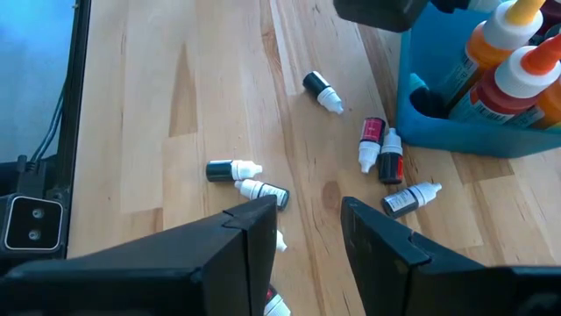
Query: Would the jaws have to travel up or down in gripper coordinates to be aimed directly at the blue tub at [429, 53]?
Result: In the tool frame, pointing straight at the blue tub at [429, 53] requires the gripper to move up.
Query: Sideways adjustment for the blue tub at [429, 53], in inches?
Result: About 5.2 inches to the right, I think.
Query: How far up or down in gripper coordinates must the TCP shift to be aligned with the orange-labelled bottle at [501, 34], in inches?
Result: The TCP, moving up or down in the gripper frame to center on the orange-labelled bottle at [501, 34], needs to go 2.6 inches up.
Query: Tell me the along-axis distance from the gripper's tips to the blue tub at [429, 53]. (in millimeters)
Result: Roughly 204 millimeters ahead of the tips.
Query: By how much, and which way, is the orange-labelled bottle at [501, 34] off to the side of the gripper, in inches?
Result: 4.9 inches to the right to line up with the orange-labelled bottle at [501, 34].
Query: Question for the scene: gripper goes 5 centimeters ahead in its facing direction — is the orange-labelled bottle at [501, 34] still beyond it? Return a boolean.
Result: True
